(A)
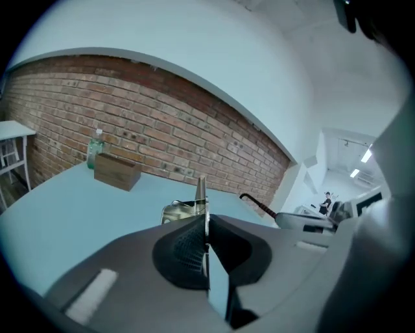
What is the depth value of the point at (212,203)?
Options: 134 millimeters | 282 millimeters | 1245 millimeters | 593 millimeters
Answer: 593 millimeters
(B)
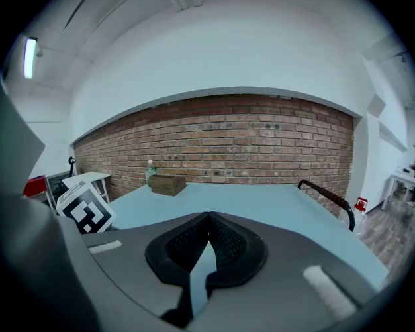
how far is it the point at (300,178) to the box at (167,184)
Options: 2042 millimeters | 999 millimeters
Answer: 999 millimeters
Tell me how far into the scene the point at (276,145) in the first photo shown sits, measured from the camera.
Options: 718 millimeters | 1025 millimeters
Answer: 1025 millimeters
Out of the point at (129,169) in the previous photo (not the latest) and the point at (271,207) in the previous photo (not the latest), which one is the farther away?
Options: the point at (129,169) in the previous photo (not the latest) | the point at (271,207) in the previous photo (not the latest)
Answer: the point at (271,207) in the previous photo (not the latest)
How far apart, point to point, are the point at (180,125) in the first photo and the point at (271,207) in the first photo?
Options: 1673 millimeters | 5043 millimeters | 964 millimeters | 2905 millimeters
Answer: 1673 millimeters
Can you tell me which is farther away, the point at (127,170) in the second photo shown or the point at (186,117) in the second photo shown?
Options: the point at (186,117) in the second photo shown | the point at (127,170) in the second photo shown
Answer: the point at (127,170) in the second photo shown
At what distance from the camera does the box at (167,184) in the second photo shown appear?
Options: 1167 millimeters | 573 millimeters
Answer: 573 millimeters
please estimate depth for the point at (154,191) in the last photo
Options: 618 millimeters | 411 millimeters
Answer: 618 millimeters
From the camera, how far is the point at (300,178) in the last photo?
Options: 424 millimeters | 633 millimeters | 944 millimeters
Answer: 633 millimeters
